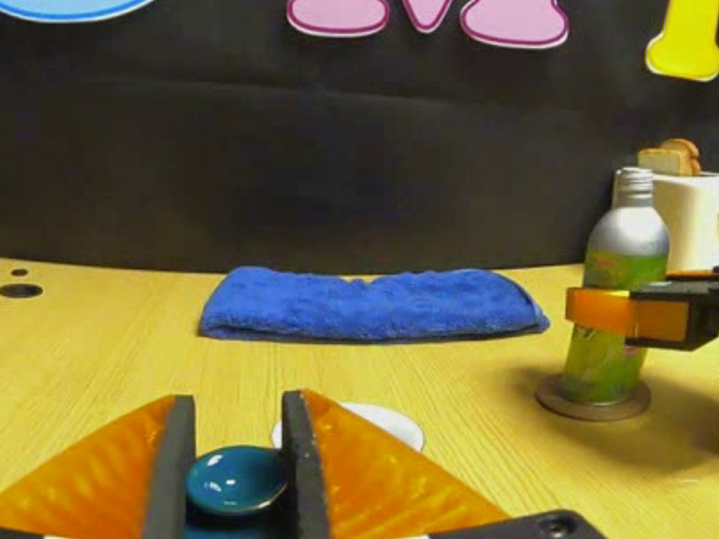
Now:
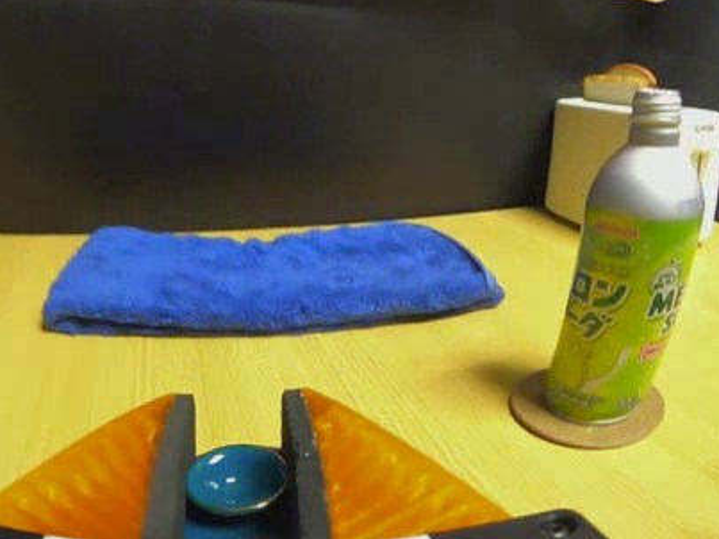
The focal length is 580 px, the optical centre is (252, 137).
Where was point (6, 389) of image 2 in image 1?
[174, 370]
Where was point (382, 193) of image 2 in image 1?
[466, 248]
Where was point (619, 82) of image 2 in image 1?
[666, 155]
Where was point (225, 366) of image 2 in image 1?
[335, 366]
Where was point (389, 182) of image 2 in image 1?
[472, 240]
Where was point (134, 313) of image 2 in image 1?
[269, 323]
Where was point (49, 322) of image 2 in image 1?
[203, 329]
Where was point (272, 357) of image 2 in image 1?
[368, 360]
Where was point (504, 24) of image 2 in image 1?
[566, 108]
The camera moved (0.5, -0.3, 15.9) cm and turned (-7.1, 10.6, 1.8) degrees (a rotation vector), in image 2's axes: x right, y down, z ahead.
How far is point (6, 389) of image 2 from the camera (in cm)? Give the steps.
Match in image 1: (174, 370)
Lens distortion: too large to triangulate
Estimated depth: about 29.6 cm
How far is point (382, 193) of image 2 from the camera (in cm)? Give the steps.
Match in image 1: (466, 248)
Lens distortion: too large to triangulate
Estimated depth: about 63.3 cm
